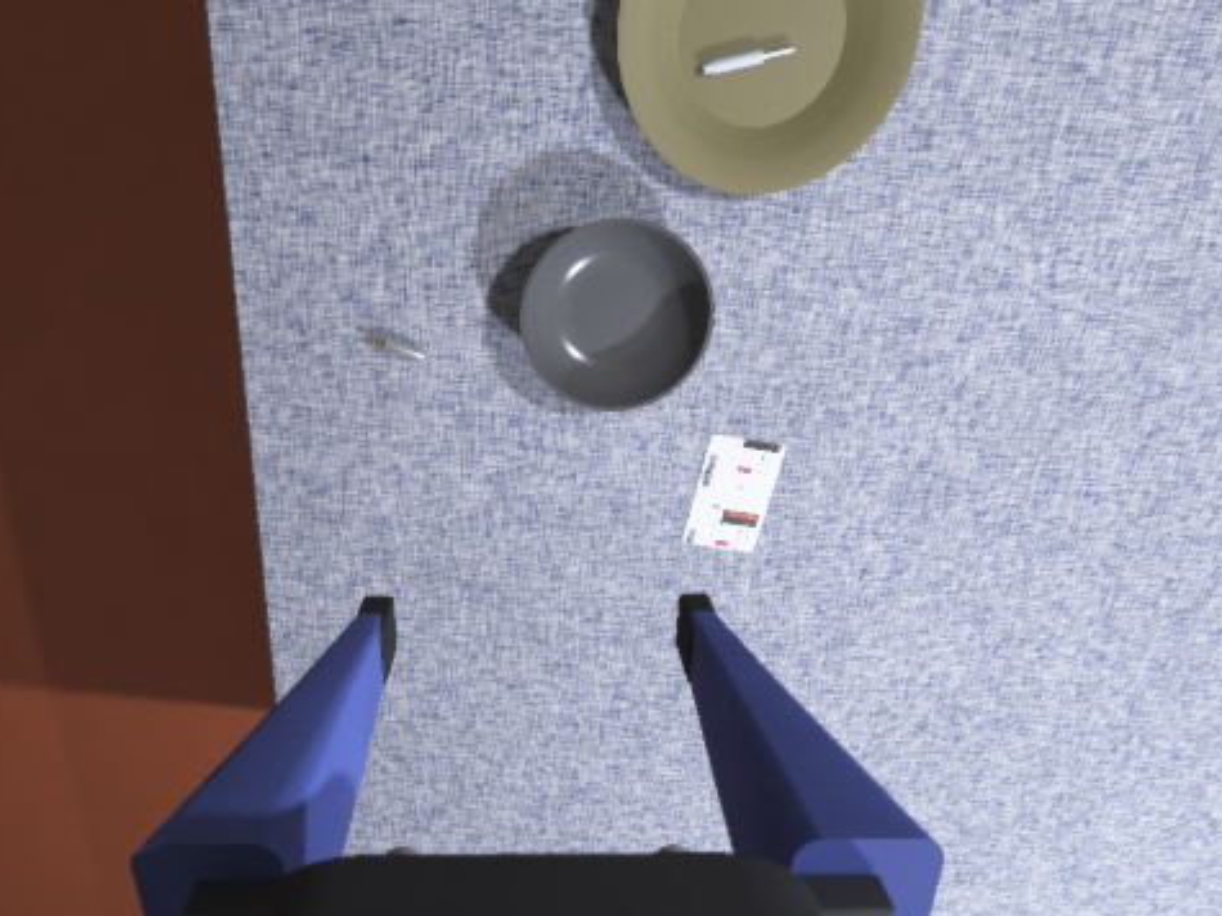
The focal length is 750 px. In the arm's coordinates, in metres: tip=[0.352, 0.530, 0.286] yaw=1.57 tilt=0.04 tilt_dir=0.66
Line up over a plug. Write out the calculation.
Plug: pixel (397, 348)
Going straight down, the gripper lands at: (522, 332)
Error right in the picture ~ -0.080 m
Error up in the picture ~ -0.014 m
Picture right, in the arm's axes = (cos(yaw), sin(yaw)) = (cos(1.57), sin(1.57)) = (0.001, 1.000)
Picture up, in the arm's axes = (-sin(yaw), cos(yaw)) = (-1.000, 0.001)
Move = error right * picture right + error up * picture up = -0.080 * (0.001, 1.000) + (-0.014) * (-1.000, 0.001) = (0.014, -0.080) m
New position = tip + move = (0.352, 0.530) + (0.014, -0.080) = (0.366, 0.450) m
Length of the move = sqrt(0.014**2 + (-0.080)**2) = 0.081 m
Already lined up (within 0.02 m)? 0.081 >= 0.02, so no
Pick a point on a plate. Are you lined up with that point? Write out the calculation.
Plate: pixel (773, 99)
Going straight down, the gripper lands at: (522, 332)
Error right in the picture ~ 0.146 m
Error up in the picture ~ 0.129 m
Picture right, in the arm's axes = (cos(yaw), sin(yaw)) = (cos(1.57), sin(1.57)) = (0.001, 1.000)
Picture up, in the arm's axes = (-sin(yaw), cos(yaw)) = (-1.000, 0.001)
Move = error right * picture right + error up * picture up = 0.146 * (0.001, 1.000) + 0.129 * (-1.000, 0.001) = (-0.129, 0.146) m
New position = tip + move = (0.352, 0.530) + (-0.129, 0.146) = (0.223, 0.676) m
Length of the move = sqrt((-0.129)**2 + 0.146**2) = 0.195 m
Lined up (within 0.02 m)? 0.195 >= 0.02, so no
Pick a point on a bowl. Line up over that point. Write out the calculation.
Bowl: pixel (616, 315)
Going straight down, the gripper lands at: (522, 332)
Error right in the picture ~ 0.060 m
Error up in the picture ~ 0.005 m
Picture right, in the arm's axes = (cos(yaw), sin(yaw)) = (cos(1.57), sin(1.57)) = (0.001, 1.000)
Picture up, in the arm's axes = (-sin(yaw), cos(yaw)) = (-1.000, 0.001)
Move = error right * picture right + error up * picture up = 0.060 * (0.001, 1.000) + 0.005 * (-1.000, 0.001) = (-0.005, 0.060) m
New position = tip + move = (0.352, 0.530) + (-0.005, 0.060) = (0.347, 0.590) m
Length of the move = sqrt((-0.005)**2 + 0.060**2) = 0.060 m
Already lined up (within 0.02 m)? 0.060 >= 0.02, so no
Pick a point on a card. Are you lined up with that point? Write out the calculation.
Card: pixel (734, 492)
Going straight down, the gripper lands at: (522, 332)
Error right in the picture ~ 0.149 m
Error up in the picture ~ -0.124 m
Picture right, in the arm's axes = (cos(yaw), sin(yaw)) = (cos(1.57), sin(1.57)) = (0.001, 1.000)
Picture up, in the arm's axes = (-sin(yaw), cos(yaw)) = (-1.000, 0.001)
Move = error right * picture right + error up * picture up = 0.149 * (0.001, 1.000) + (-0.124) * (-1.000, 0.001) = (0.124, 0.149) m
New position = tip + move = (0.352, 0.530) + (0.124, 0.149) = (0.476, 0.679) m
Length of the move = sqrt(0.124**2 + 0.149**2) = 0.194 m
Lined up (within 0.02 m)? 0.194 >= 0.02, so no
